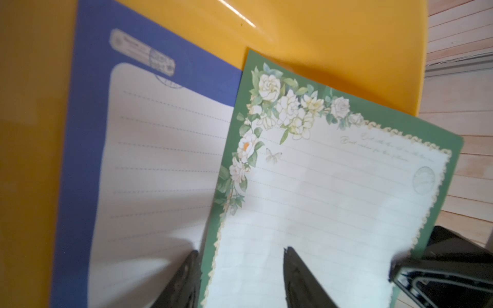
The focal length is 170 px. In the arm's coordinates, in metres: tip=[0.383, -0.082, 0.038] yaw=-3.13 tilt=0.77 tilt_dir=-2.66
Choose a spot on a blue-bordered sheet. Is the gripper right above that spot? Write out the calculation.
Blue-bordered sheet: at (88, 133)
Spot straight below the gripper: (231, 247)
Error right in the picture ≈ -0.057 m
Error up in the picture ≈ 0.064 m
Picture right, in the arm's axes = (cos(yaw), sin(yaw)) = (cos(-3.13), sin(-3.13)) = (-1.000, -0.012)
Picture up, in the arm's axes = (-sin(yaw), cos(yaw)) = (0.012, -1.000)
Move = error right · picture right + error up · picture up = -0.057 · (-1.000, -0.012) + 0.064 · (0.012, -1.000) = (0.058, -0.063) m
New position = tip + move = (0.383, -0.082) + (0.058, -0.063) = (0.441, -0.145) m
Distance to move = √(0.058² + (-0.063)²) = 0.086 m
Lined up (within 0.02 m)? 0.086 ≥ 0.02, so no
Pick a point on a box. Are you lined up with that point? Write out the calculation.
Box: at (307, 34)
Spot straight below the gripper: (231, 247)
Error right in the picture ≈ 0.042 m
Error up in the picture ≈ 0.115 m
Picture right, in the arm's axes = (cos(yaw), sin(yaw)) = (cos(-3.13), sin(-3.13)) = (-1.000, -0.012)
Picture up, in the arm's axes = (-sin(yaw), cos(yaw)) = (0.012, -1.000)
Move = error right · picture right + error up · picture up = 0.042 · (-1.000, -0.012) + 0.115 · (0.012, -1.000) = (-0.041, -0.116) m
New position = tip + move = (0.383, -0.082) + (-0.041, -0.116) = (0.342, -0.198) m
Distance to move = √((-0.041)² + (-0.116)²) = 0.123 m
Lined up (within 0.02 m)? 0.123 ≥ 0.02, so no
